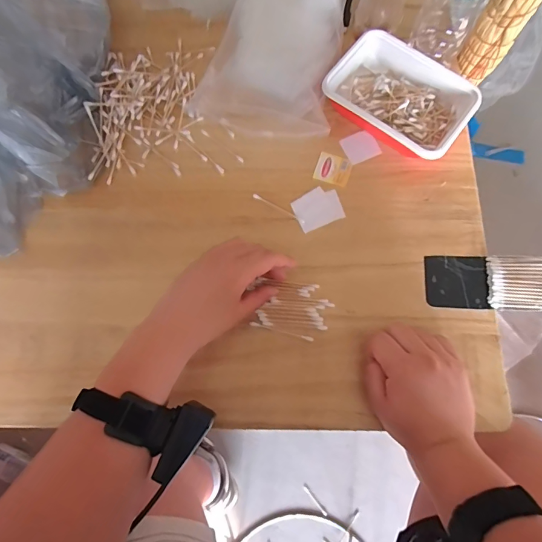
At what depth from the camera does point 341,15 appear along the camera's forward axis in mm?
492

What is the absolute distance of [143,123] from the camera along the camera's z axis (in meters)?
0.507

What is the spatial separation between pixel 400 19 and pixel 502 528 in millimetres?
555

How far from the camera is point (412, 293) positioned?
1.428ft

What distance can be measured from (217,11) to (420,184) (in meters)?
0.378

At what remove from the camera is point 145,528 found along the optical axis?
1.209ft

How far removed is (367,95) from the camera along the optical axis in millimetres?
487

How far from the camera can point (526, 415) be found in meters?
0.867

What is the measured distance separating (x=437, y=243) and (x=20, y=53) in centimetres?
49.5

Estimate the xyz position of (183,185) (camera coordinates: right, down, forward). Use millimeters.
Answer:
(-110, -108, 490)

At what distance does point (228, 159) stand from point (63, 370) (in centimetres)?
31.2

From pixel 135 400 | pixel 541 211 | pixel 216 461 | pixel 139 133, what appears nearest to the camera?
pixel 135 400

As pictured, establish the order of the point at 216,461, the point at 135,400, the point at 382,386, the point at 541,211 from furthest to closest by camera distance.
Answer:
the point at 541,211
the point at 216,461
the point at 382,386
the point at 135,400

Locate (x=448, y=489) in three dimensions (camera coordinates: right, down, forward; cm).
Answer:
(14.6, 17.9, 31.9)

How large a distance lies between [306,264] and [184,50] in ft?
1.143

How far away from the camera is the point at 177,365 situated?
363mm

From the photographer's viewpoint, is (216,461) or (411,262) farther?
(216,461)

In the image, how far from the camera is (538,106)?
1024 millimetres

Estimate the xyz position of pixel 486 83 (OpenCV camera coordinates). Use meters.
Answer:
(0.585, -0.508, 1.055)

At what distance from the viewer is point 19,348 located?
443 millimetres

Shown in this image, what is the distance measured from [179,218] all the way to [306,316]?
19.6 cm
